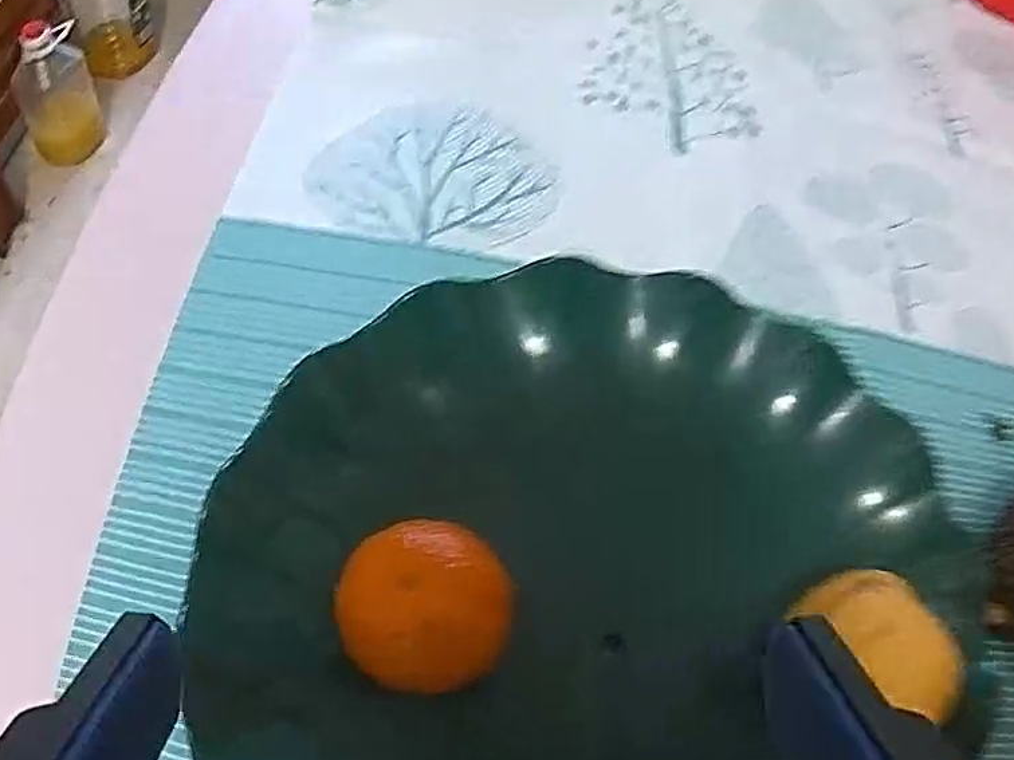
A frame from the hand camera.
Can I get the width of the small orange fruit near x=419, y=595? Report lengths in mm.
45 millimetres
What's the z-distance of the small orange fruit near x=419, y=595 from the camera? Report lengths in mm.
199 millimetres
